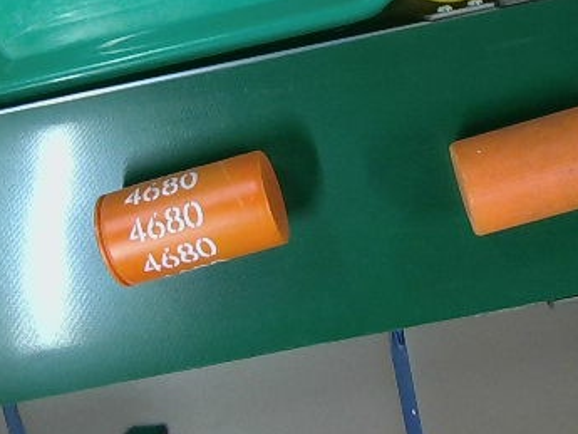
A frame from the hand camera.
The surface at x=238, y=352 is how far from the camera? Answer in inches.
16.3 in.

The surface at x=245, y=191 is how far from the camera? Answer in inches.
14.3 in.

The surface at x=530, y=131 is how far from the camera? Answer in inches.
14.0 in.

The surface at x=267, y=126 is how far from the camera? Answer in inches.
15.1 in.

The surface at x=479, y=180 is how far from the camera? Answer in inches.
13.9 in.

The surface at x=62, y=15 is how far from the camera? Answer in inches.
17.2 in.

